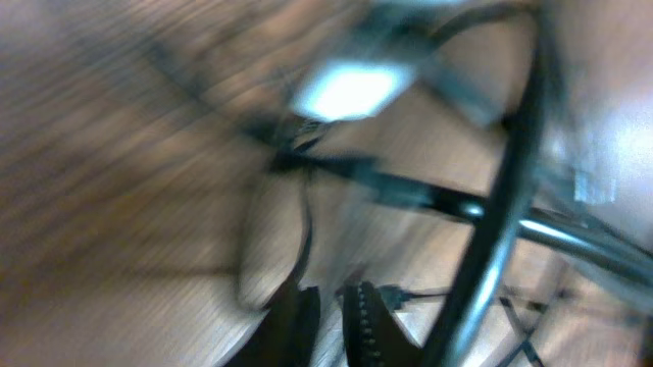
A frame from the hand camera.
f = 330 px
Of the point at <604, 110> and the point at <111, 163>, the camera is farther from the point at <604, 110>.
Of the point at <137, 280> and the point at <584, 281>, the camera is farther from the point at <584, 281>.
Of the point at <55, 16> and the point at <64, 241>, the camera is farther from the point at <55, 16>.
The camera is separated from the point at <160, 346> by 7.1 inches.
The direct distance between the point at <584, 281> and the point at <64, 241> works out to 14.9 inches.
